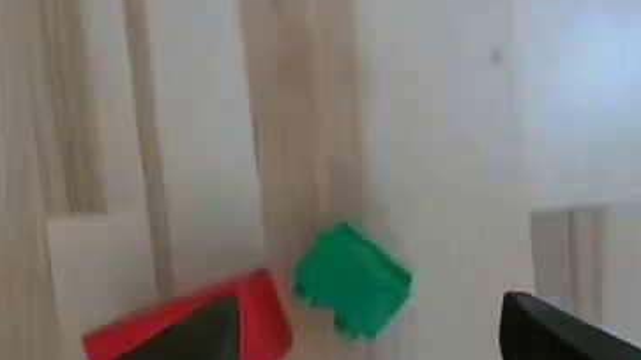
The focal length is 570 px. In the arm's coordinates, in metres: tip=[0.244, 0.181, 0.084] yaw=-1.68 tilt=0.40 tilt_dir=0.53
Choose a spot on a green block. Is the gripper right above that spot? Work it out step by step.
Green block: pixel (350, 279)
Spot straight below the gripper: (400, 275)
Gap right in the picture ≈ -0.014 m
Gap up in the picture ≈ -0.002 m
Picture right, in the arm's axes = (cos(yaw), sin(yaw)) = (cos(-1.68), sin(-1.68)) = (-0.109, -0.994)
Picture up, in the arm's axes = (-sin(yaw), cos(yaw)) = (0.994, -0.109)
Move = gap right × picture right + gap up × picture up = -0.014 × (-0.109, -0.994) + (-0.002) × (0.994, -0.109) = (0.000, 0.014) m
New position = tip + move = (0.244, 0.181) + (0.000, 0.014) = (0.244, 0.195) m
Length of the move = √(0.000² + 0.014²) = 0.014 m
Lined up (within 0.02 m)? 0.014 < 0.02, so yes
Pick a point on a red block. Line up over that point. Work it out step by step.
Red block: pixel (267, 339)
Spot straight below the gripper: (400, 275)
Gap right in the picture ≈ -0.042 m
Gap up in the picture ≈ -0.023 m
Picture right, in the arm's axes = (cos(yaw), sin(yaw)) = (cos(-1.68), sin(-1.68)) = (-0.109, -0.994)
Picture up, in the arm's axes = (-sin(yaw), cos(yaw)) = (0.994, -0.109)
Move = gap right × picture right + gap up × picture up = -0.042 × (-0.109, -0.994) + (-0.023) × (0.994, -0.109) = (-0.018, 0.044) m
New position = tip + move = (0.244, 0.181) + (-0.018, 0.044) = (0.226, 0.225) m
Length of the move = √((-0.018)² + 0.044²) = 0.048 m
Lined up to begin with (within 0.02 m)? 0.048 ≥ 0.02, so no
